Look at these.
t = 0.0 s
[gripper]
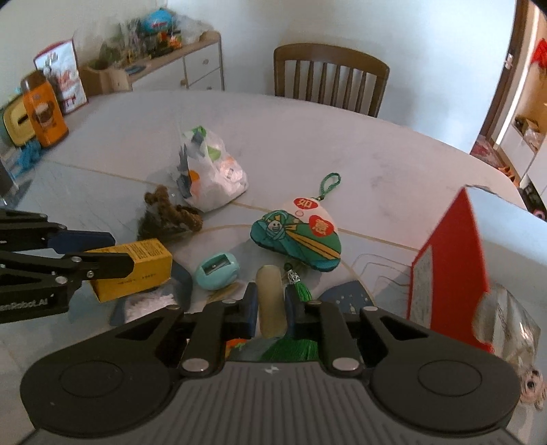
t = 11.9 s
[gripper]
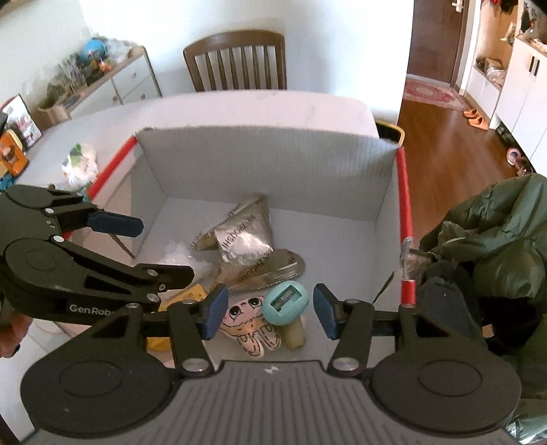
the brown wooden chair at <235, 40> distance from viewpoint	85 cm
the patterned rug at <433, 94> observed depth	187 cm
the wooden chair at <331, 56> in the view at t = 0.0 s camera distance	81 cm
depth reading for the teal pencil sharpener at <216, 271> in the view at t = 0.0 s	21 cm
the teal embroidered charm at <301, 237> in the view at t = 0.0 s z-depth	21 cm
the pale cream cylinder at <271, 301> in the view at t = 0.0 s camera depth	13 cm
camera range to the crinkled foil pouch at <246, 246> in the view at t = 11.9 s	23 cm
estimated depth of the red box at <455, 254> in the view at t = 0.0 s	15 cm
